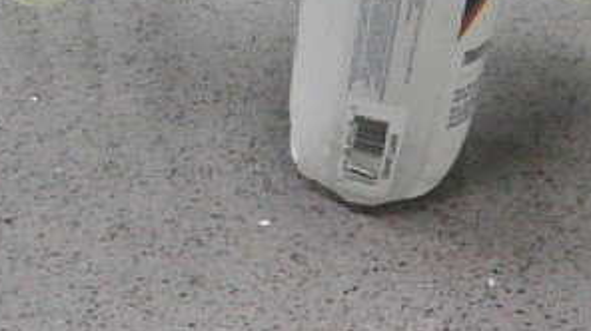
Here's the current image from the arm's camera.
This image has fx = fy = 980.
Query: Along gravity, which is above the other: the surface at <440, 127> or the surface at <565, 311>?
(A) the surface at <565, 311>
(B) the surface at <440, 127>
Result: B
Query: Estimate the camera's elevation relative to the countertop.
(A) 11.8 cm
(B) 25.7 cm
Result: B
